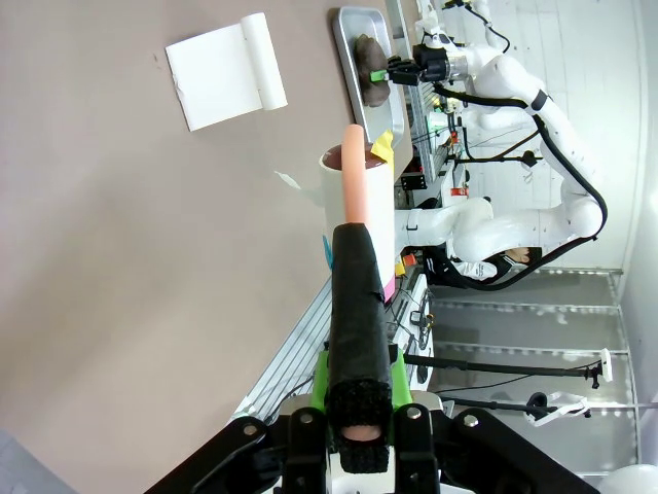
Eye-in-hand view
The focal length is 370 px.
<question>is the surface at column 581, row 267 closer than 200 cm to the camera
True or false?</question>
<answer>False</answer>
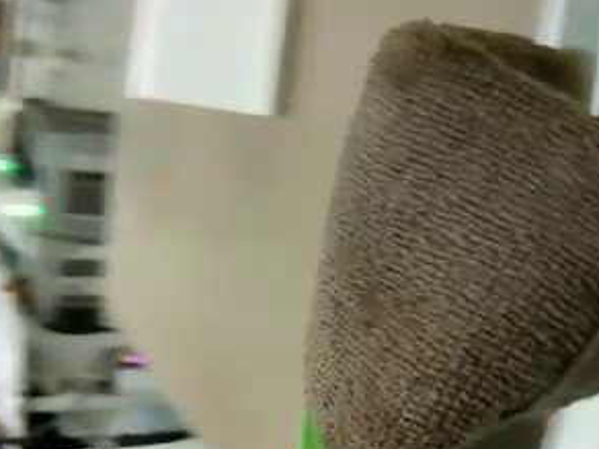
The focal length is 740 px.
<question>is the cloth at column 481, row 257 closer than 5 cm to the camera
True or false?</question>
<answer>False</answer>
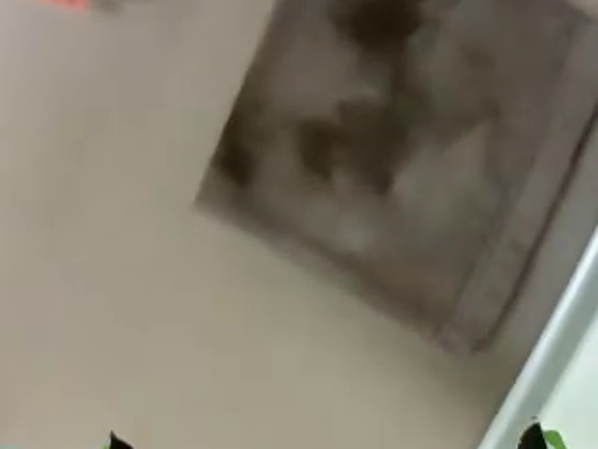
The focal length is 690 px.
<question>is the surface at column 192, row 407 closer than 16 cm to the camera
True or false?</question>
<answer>False</answer>
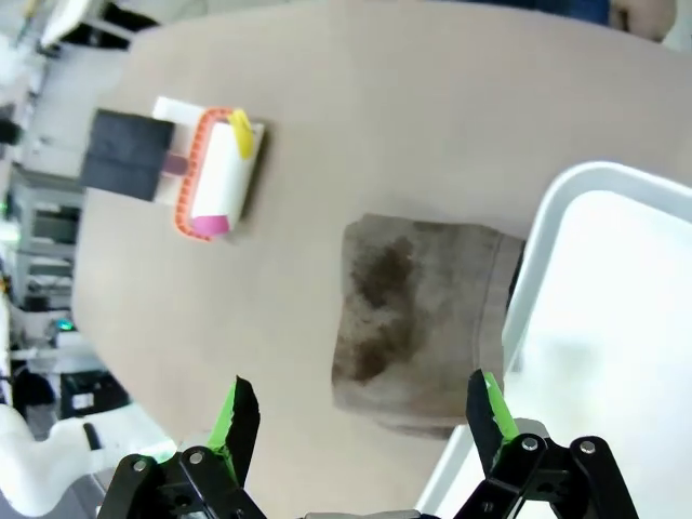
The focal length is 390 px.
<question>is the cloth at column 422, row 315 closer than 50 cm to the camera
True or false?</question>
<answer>True</answer>
